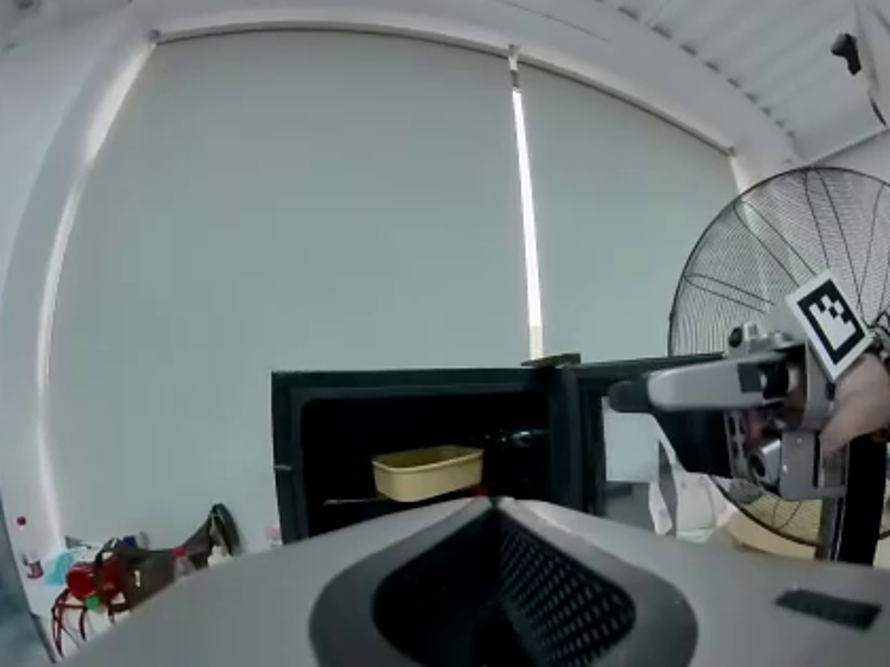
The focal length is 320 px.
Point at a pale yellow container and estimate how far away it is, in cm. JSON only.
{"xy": [426, 473], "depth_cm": 39.7}
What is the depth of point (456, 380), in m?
0.39
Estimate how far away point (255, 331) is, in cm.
81.2
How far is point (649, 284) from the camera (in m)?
1.30
